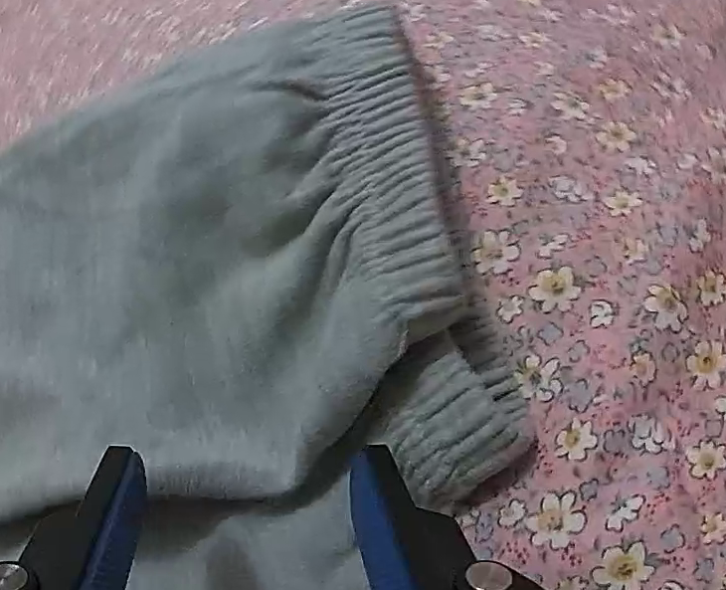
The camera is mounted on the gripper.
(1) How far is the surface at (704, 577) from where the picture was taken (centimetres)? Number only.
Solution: 11.5
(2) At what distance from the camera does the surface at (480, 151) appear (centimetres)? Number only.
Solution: 17.8
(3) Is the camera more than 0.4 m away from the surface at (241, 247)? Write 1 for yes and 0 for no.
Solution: 0
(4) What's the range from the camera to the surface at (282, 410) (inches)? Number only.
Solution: 5.8
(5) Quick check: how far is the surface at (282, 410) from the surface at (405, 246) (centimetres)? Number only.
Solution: 4.9
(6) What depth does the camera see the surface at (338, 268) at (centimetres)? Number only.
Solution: 15.3
